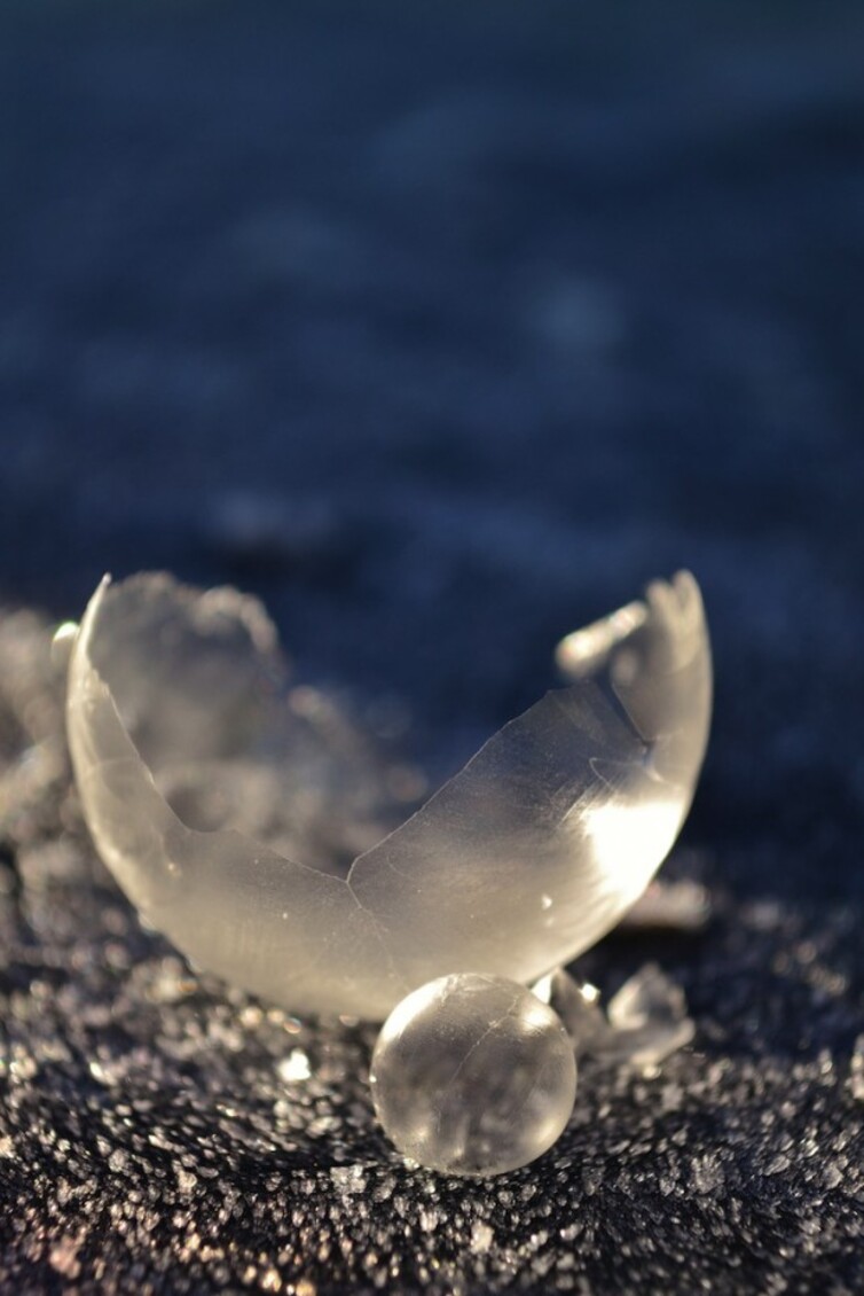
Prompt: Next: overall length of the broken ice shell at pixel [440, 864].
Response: My estimate is 1.8 in.

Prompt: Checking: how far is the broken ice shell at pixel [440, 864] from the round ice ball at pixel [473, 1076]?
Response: I get 0.6 in.

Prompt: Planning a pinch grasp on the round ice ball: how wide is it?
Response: About 0.6 in across.

